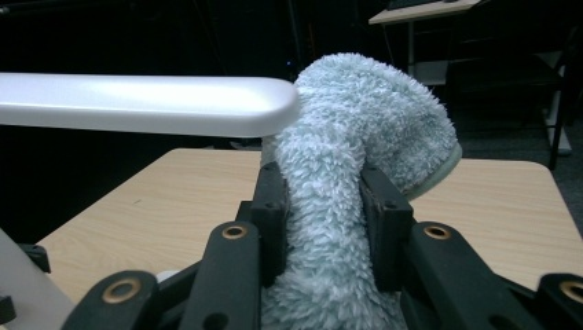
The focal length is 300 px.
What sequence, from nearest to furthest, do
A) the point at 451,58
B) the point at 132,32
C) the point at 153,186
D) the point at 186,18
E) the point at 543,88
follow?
the point at 153,186, the point at 543,88, the point at 132,32, the point at 186,18, the point at 451,58

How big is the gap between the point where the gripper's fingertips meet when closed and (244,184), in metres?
0.473

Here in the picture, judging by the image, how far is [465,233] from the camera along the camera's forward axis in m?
0.372

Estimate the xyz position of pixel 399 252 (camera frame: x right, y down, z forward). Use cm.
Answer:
(2.7, 2.1, 7.3)

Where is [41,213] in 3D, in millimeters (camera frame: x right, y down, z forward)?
(-919, 181, 1094)

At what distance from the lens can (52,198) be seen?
112.9 centimetres

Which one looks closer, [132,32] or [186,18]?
[132,32]

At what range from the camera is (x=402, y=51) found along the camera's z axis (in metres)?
1.911

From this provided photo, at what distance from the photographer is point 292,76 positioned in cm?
205.9

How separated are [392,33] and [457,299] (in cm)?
211.1

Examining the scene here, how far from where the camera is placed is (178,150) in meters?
0.794

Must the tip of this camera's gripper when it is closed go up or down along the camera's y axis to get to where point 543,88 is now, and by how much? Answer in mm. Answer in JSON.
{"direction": "up", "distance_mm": 327}

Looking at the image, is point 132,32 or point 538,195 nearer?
point 538,195

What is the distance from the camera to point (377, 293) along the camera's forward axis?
74 mm

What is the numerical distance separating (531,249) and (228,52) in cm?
168.5

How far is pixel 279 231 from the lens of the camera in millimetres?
72

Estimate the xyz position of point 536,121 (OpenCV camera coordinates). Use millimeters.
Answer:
(1381, -242, 1664)

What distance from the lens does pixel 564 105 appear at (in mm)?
1288

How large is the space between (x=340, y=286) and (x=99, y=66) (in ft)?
5.032

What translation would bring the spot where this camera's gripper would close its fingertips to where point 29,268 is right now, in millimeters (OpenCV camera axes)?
(-209, 73, 115)

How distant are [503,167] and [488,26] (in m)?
1.001

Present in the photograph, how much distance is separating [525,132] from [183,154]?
178.1cm

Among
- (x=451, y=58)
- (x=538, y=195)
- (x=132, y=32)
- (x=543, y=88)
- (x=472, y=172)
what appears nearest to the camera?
(x=538, y=195)

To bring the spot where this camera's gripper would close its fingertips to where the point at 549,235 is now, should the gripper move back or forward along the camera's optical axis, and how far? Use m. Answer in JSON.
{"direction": "forward", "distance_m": 0.232}

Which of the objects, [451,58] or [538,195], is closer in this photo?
[538,195]

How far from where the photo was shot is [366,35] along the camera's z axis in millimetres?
1752

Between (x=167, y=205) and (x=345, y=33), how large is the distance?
1651 mm
